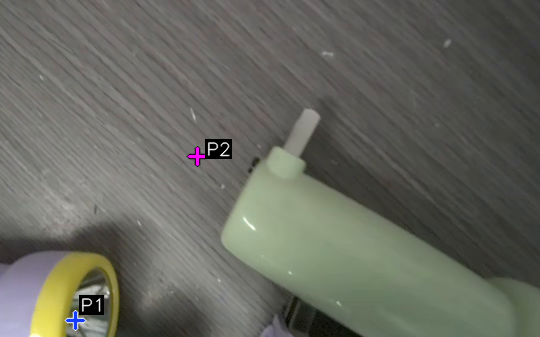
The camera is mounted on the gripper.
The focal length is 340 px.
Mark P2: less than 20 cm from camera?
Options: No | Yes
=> Yes
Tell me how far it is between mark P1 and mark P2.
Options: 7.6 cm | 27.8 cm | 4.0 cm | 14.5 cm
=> 7.6 cm
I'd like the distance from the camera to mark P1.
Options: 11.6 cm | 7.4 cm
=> 11.6 cm
